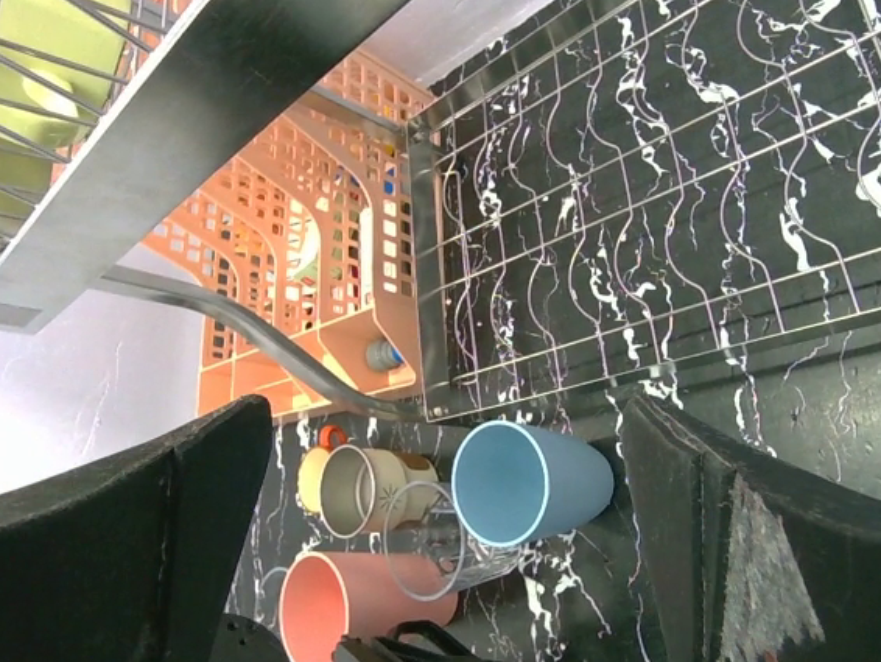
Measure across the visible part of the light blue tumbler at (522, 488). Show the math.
Real span ≈ 11.0 cm
Edge pixels: (453, 473), (605, 506)
Span in pixels = √((605 − 453)² + (506 − 473)²) = 156 px
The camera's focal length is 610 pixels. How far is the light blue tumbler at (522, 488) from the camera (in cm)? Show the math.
Distance = focal length × real span ÷ span in pixels = 610 × 11.0 ÷ 156 = 43.0 cm
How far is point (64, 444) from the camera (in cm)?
78.7
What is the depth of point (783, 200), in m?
0.400
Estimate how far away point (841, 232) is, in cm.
37.4
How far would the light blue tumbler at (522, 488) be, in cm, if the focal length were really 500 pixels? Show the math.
Distance = focal length × real span ÷ span in pixels = 500 × 11.0 ÷ 156 = 35.3 cm
